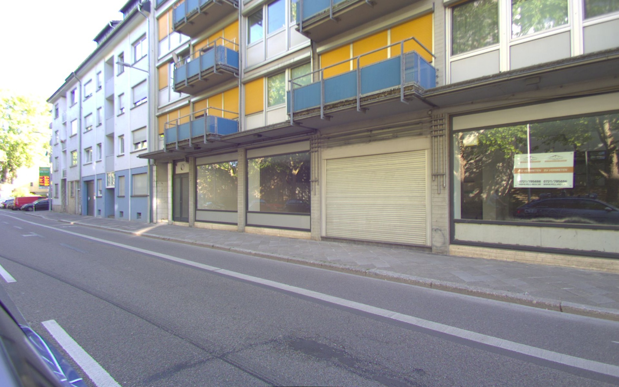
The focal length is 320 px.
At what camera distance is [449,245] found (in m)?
7.77

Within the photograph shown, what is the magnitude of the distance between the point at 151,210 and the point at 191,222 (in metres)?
4.58

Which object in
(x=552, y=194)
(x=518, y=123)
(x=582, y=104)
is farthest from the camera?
(x=552, y=194)

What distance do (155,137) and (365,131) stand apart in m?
13.9

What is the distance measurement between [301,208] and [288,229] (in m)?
10.1

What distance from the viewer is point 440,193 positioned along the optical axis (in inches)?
311

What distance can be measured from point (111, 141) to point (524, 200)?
28.5 meters

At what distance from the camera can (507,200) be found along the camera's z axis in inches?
535

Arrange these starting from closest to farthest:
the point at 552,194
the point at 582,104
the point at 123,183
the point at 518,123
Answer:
the point at 582,104 → the point at 518,123 → the point at 552,194 → the point at 123,183

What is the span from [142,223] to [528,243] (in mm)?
19264

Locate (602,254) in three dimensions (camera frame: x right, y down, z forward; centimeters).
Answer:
(556, 113, 602)

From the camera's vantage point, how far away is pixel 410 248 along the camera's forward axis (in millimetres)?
8429

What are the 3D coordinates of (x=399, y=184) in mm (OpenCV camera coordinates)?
(2582, -217, 8729)

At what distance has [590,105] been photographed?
20.2 ft

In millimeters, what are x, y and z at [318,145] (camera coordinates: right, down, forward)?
(443, -1460, 10367)

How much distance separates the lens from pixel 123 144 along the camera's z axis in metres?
21.7

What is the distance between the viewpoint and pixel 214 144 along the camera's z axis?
43.4 feet

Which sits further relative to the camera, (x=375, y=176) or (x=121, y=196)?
(x=121, y=196)

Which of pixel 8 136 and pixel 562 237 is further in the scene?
pixel 8 136

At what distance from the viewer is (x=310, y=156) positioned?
40.8 feet

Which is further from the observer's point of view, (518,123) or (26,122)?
(26,122)

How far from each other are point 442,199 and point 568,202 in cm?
1415

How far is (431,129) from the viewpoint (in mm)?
7998
